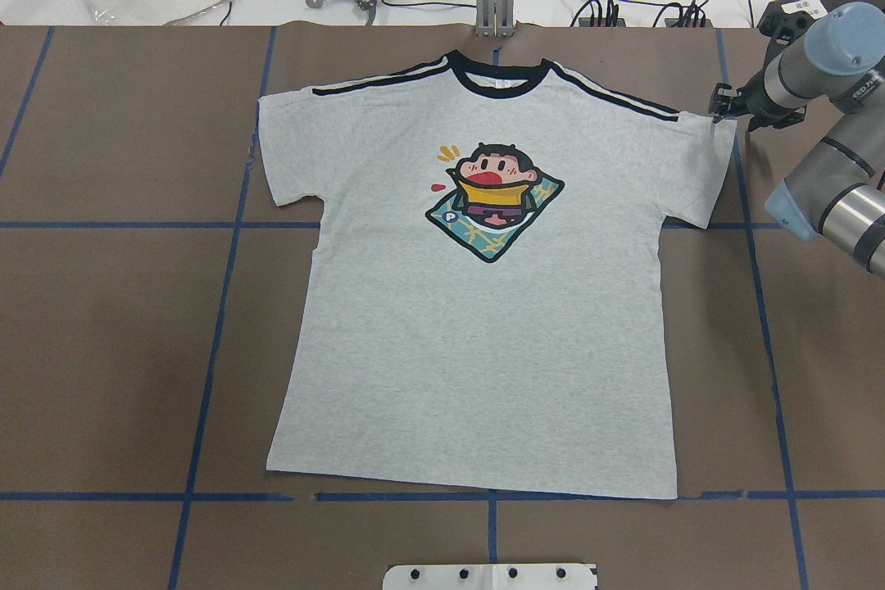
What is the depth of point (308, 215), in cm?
90.0
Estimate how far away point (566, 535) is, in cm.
74.0
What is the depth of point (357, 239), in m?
0.89
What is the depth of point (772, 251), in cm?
89.1
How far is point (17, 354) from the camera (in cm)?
81.8
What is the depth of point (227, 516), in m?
0.74
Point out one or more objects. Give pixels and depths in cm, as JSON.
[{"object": "aluminium frame post", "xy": [494, 17], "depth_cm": 99.0}]
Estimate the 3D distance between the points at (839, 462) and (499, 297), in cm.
52.1
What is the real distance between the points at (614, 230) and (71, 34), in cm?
102.4
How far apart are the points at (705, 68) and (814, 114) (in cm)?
20.1
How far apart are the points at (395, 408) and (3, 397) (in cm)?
54.0
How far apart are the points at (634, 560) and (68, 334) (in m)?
0.85
